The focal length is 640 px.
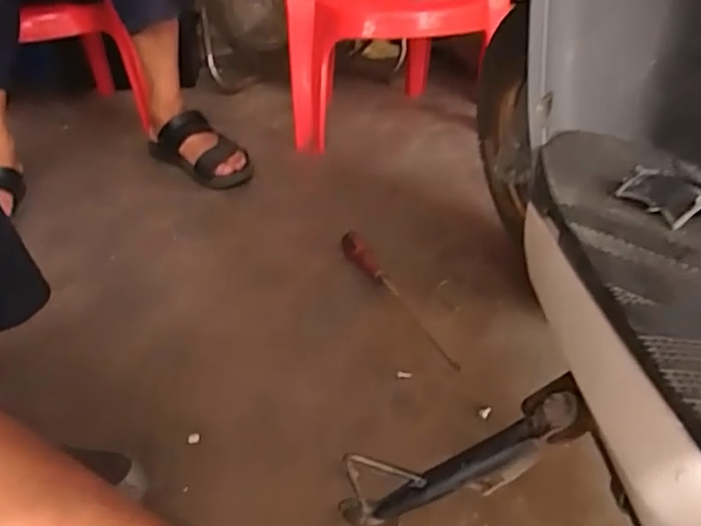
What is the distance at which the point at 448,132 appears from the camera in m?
1.44

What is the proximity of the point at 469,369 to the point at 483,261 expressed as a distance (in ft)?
0.74

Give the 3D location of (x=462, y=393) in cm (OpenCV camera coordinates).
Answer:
(13.0, 15.1, 73.8)

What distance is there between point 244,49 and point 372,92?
354 mm

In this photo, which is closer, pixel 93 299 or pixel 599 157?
pixel 599 157

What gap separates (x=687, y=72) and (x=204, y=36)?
154.6cm

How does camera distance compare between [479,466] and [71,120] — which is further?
[71,120]

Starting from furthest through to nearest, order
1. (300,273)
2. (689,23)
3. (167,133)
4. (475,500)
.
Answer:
1. (167,133)
2. (300,273)
3. (475,500)
4. (689,23)

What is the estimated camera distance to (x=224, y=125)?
154.1 centimetres

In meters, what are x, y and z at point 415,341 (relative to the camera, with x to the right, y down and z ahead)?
(0.083, 0.100, 0.811)

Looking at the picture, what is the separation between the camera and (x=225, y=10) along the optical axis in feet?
5.34

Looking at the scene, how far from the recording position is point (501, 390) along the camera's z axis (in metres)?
0.73

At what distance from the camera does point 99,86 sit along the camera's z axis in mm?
1627

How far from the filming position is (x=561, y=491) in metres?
0.62

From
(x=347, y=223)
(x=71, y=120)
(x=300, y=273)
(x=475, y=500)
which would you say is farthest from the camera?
(x=71, y=120)

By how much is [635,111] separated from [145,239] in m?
0.77

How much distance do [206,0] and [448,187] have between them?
0.96 meters

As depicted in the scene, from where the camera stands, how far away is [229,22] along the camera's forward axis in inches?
65.32

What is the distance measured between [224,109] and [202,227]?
2.136 feet

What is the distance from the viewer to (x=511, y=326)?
835 mm

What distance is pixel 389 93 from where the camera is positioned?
1669 mm

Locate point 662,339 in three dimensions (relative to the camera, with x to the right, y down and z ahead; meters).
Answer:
(0.135, 0.033, 0.275)

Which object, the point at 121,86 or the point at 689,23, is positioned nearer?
the point at 689,23
